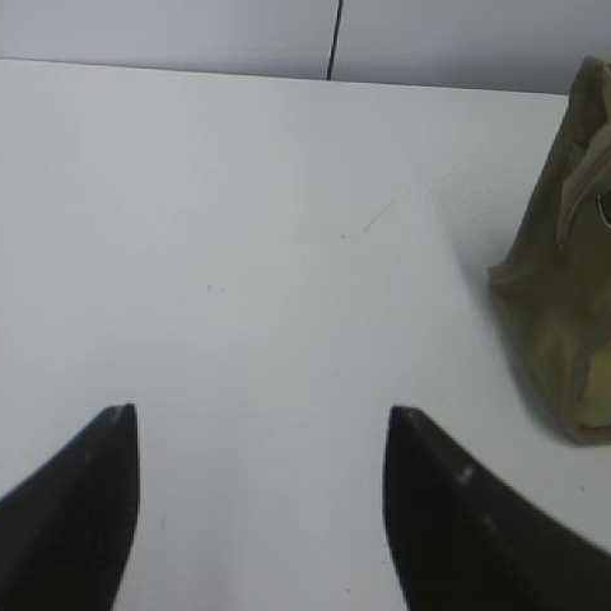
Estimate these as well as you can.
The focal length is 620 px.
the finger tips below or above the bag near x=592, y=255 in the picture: below
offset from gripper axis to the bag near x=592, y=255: right: 0.207 metres / down: 0.046 metres
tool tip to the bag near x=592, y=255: 0.344 metres
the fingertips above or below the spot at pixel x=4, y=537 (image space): above
